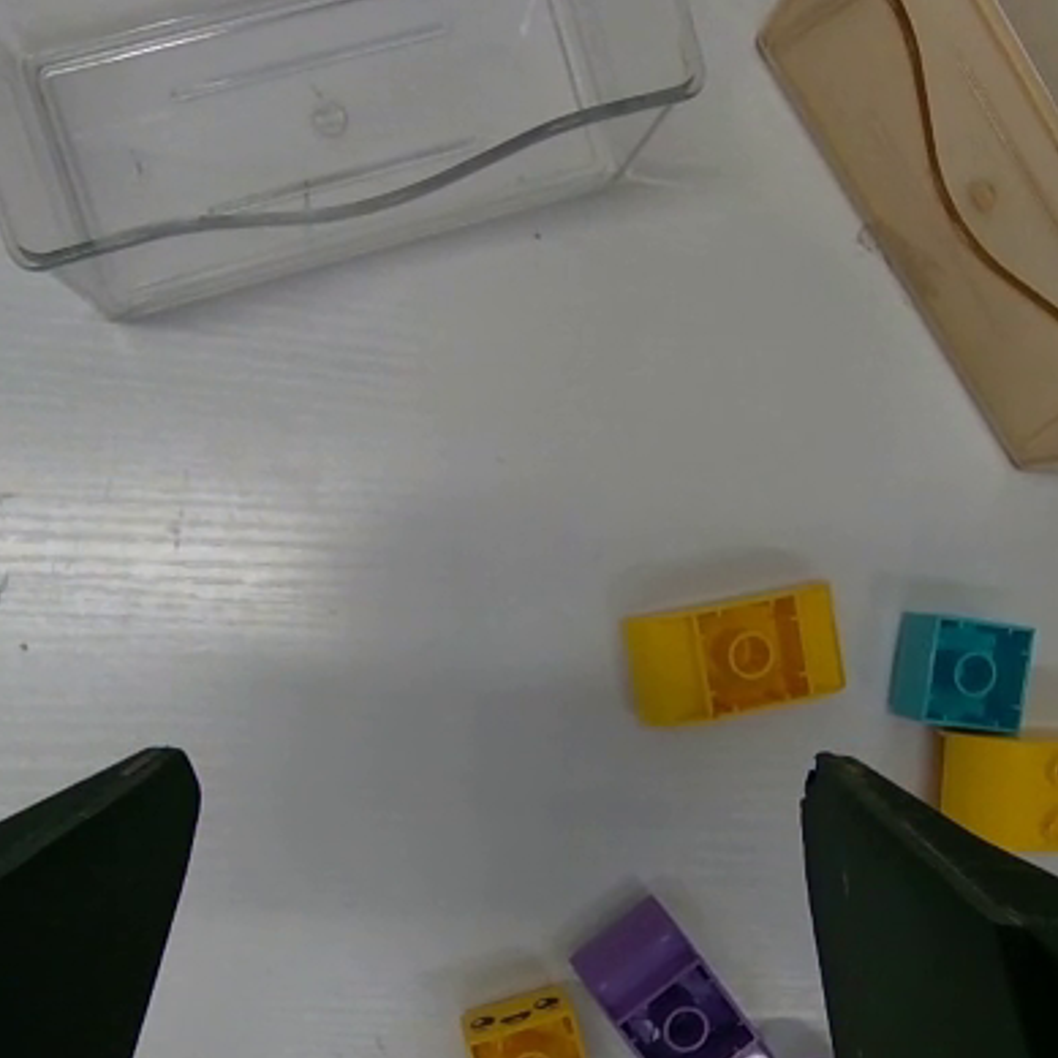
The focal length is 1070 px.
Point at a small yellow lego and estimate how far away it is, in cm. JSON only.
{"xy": [757, 651], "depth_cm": 30.3}
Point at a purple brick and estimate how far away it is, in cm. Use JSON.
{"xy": [648, 977], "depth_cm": 30.0}
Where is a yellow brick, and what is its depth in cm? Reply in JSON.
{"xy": [523, 1043], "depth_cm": 29.8}
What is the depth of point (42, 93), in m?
0.280
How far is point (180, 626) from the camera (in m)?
0.295
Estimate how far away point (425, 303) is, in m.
0.299
